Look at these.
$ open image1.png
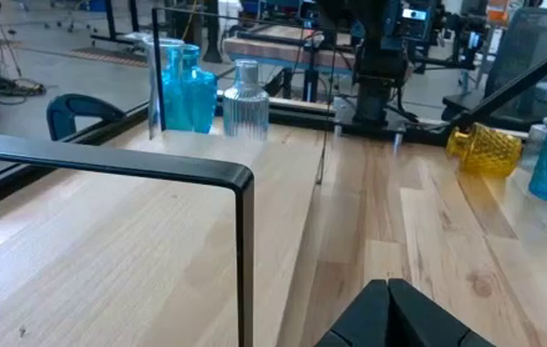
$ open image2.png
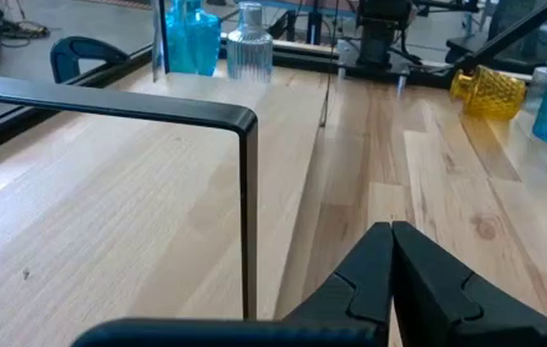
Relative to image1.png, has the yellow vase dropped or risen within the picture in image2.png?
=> Risen
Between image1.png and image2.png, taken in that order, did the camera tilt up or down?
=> Down
